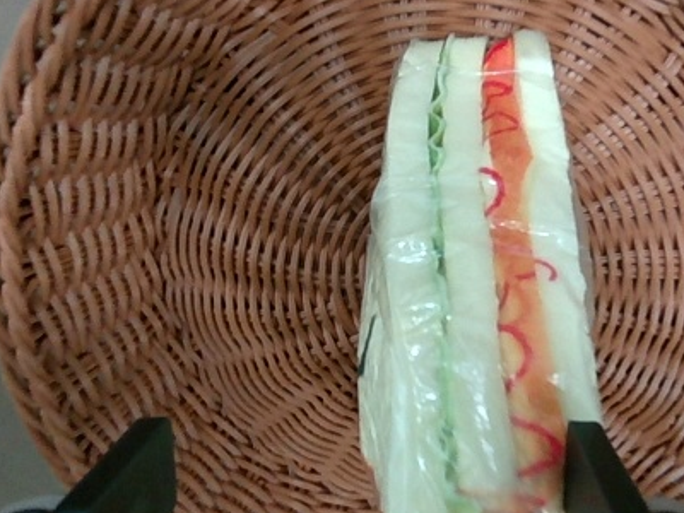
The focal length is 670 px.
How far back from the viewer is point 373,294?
17.2cm

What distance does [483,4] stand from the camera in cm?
21.0

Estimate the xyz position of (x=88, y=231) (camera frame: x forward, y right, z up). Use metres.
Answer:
(0.237, -0.085, 0.009)

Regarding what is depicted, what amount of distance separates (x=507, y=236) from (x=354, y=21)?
101mm

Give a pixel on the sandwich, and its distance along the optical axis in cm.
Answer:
(471,361), 15.0 cm

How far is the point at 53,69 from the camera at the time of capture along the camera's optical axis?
19.7 centimetres

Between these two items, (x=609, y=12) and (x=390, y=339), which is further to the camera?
(x=609, y=12)

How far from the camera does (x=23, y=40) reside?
193 mm

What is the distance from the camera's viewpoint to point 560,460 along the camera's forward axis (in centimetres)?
14.5

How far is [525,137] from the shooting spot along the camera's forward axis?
0.555 feet

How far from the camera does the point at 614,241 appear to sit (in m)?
0.23

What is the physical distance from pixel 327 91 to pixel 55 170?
0.09m

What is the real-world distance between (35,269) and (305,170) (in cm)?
9.3

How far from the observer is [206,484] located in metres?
0.26

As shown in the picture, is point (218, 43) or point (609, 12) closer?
point (609, 12)

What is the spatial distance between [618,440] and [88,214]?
21.1 centimetres

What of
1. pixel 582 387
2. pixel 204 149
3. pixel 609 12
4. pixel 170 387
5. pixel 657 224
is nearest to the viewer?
pixel 582 387

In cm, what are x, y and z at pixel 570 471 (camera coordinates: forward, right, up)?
(13.7, 4.8, -4.5)
